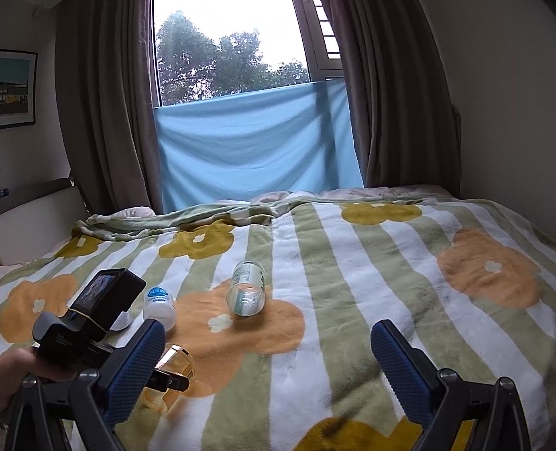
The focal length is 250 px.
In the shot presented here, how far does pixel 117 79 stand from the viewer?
0.734 metres

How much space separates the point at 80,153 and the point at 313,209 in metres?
1.089

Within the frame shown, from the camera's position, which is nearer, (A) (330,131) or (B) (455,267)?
(B) (455,267)

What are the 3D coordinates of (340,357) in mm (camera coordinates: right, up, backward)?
(81, -164, -272)

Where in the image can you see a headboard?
(25, 227)

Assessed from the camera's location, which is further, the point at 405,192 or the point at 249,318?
the point at 405,192

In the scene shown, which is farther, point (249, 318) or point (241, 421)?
point (249, 318)

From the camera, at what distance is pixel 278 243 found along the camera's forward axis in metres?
0.619

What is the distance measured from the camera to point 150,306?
1.151 feet

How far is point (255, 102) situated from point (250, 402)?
44.11 inches

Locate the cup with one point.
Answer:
(177, 362)

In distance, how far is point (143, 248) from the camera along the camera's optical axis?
71.1 cm

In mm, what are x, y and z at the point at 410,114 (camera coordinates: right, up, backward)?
(567, 491, -876)

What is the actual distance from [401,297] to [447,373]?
335 mm

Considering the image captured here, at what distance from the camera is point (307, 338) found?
1.044 ft

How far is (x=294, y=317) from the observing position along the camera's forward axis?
367mm

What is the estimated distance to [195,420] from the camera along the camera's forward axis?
20.1 centimetres

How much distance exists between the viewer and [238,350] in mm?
312

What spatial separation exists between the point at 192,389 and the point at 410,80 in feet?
4.000
